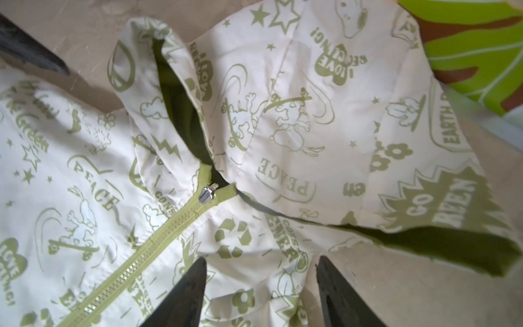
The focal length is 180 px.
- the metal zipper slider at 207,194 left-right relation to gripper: left
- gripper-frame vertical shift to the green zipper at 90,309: 0.09 meters down
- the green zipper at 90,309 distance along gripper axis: 0.03 meters
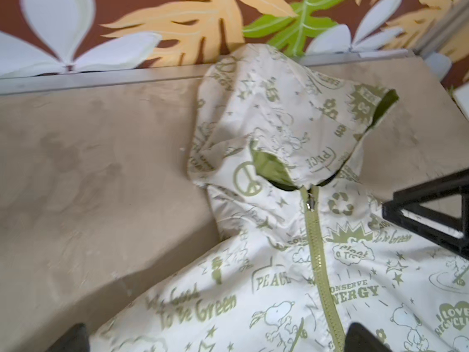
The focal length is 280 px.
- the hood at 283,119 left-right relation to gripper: right
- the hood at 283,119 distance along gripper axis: 0.32 meters
